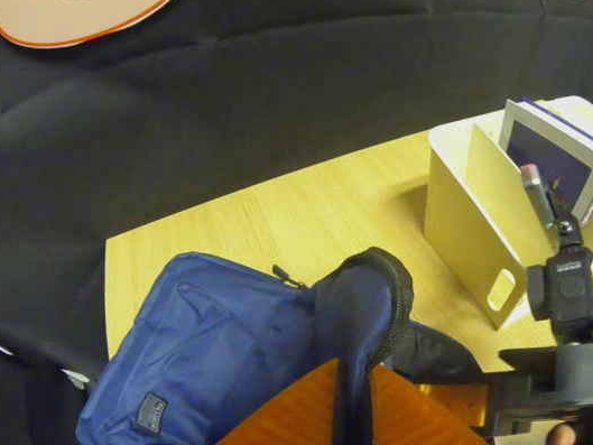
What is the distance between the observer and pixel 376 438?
0.274 ft

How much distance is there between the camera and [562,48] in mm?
594

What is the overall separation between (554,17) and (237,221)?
0.840 m

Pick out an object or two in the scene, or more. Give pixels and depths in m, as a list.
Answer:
- cream bookshelf (482, 223): 0.370 m
- blue schoolbag (197, 348): 0.361 m

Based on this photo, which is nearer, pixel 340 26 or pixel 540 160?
pixel 540 160

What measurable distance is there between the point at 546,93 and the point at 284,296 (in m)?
0.884

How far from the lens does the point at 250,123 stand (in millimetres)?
555

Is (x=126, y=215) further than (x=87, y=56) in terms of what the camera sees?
Yes

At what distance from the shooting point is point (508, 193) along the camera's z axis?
0.423 meters

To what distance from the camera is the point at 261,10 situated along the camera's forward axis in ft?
1.286

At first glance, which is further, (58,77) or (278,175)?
(278,175)

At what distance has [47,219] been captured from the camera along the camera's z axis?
52.4 centimetres

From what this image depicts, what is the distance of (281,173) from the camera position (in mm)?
671

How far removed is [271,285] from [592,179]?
15.40 inches

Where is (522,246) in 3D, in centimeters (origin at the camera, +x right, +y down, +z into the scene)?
(30.8, 3.8, 42.0)

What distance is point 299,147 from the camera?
63.3cm

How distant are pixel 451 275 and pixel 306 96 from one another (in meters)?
0.386

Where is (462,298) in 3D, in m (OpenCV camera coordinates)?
(0.228, 0.122, 0.449)
